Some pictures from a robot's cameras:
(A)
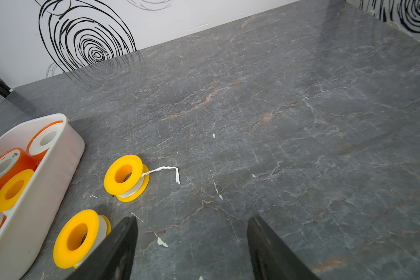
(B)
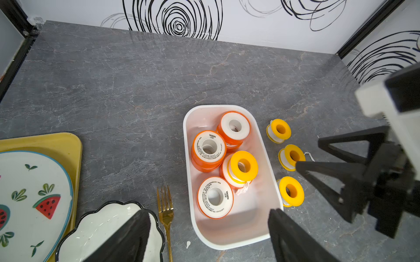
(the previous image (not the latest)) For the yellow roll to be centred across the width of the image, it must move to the right.
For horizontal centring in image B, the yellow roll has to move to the left.
